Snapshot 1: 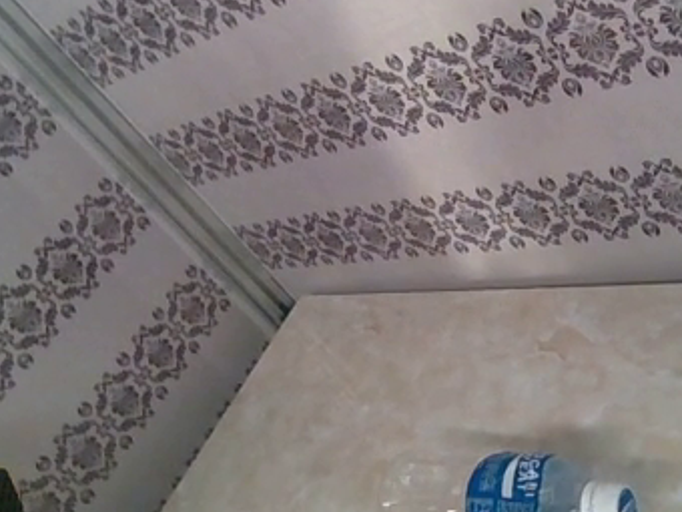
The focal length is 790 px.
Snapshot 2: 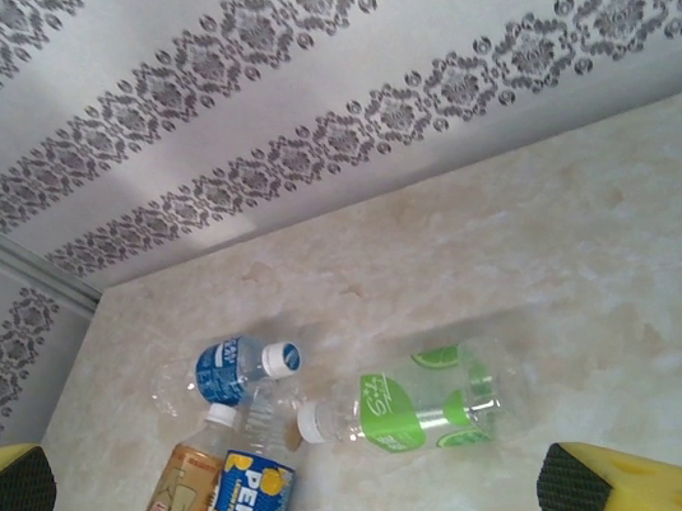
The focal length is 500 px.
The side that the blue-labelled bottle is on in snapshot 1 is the right.
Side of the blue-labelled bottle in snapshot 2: left.
